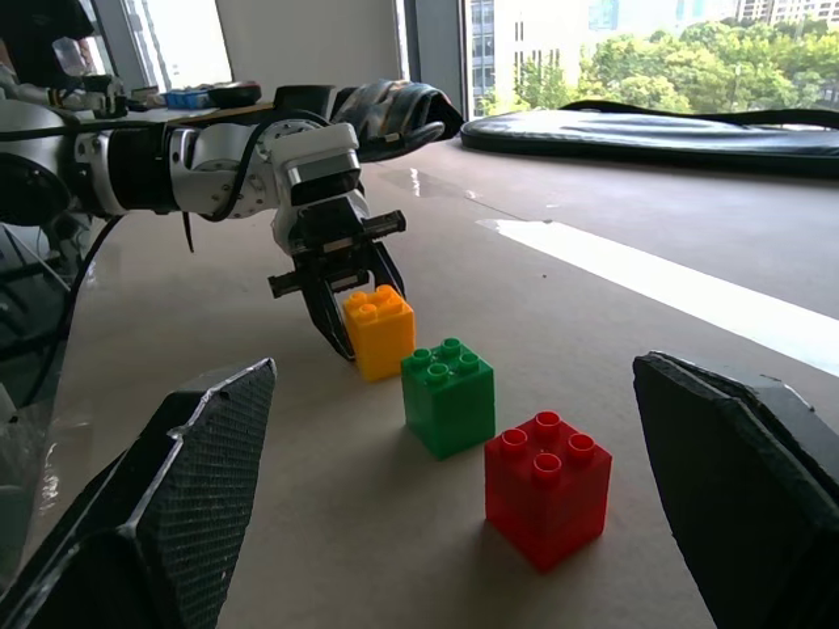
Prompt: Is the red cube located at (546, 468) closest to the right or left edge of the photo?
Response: Right.

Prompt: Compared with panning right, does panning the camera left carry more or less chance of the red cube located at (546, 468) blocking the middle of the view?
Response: Less.

